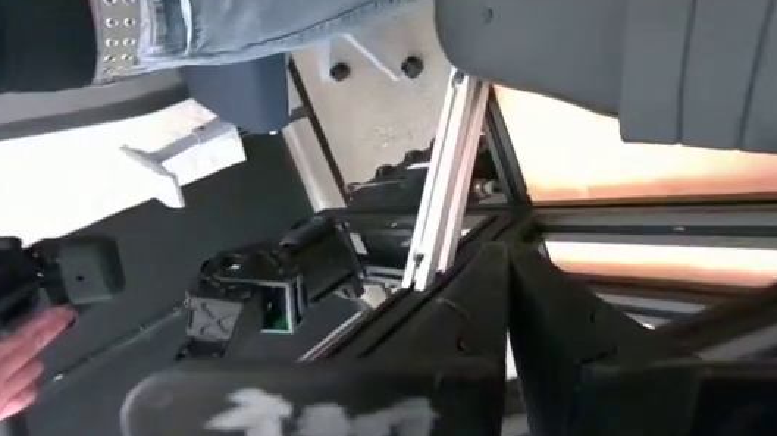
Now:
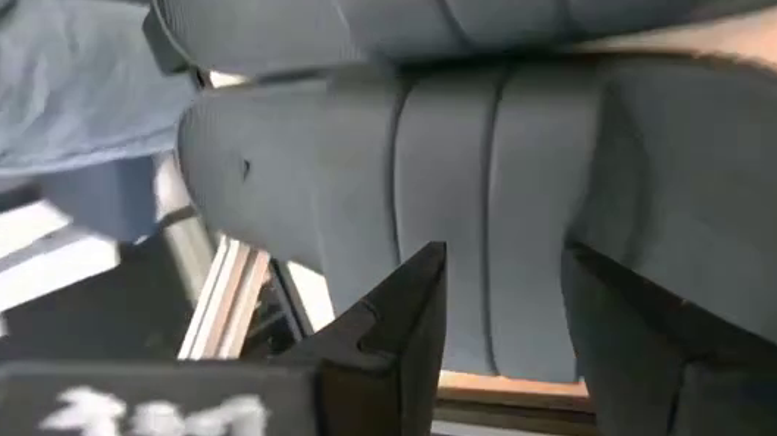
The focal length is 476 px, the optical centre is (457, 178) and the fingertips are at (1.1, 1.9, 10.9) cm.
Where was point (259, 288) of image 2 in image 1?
[479, 126]
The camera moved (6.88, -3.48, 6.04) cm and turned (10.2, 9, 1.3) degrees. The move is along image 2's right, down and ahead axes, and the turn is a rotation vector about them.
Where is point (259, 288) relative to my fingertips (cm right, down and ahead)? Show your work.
Same point in image 1: (479, 126)
Lens distortion: small
Corrected for the turn = (479, 126) rotated by (-10.2, -9, -1.3) degrees = (404, 211)
Parallax in x = 404 - 259 = 145 px
Pixels from centre = 404 - 457 = -53 px
Depth = (focal length * move right - pixels from centre * move ahead) / parallax = (476 * 6.88 - (-53) * 6.04) / 145 = (3274.88 - (-320.12)) / 145 = 3595 / 145 = 24.8 cm
Right of the camera = (x - centre x) * depth / focal length = (259 - 457) * 24.8 / 476 = -10.3 cm
Down from the camera = (y - centre y) * depth / focal length = (288 - 178) * 24.8 / 476 = 5.7 cm
From the fingertips = (right, down, depth) - fingertips = (-10.3, 5.7, 24.8) - (1.1, 1.9, 10.9) = (-11.4, 3.8, 13.9) cm
Between the fingers? no
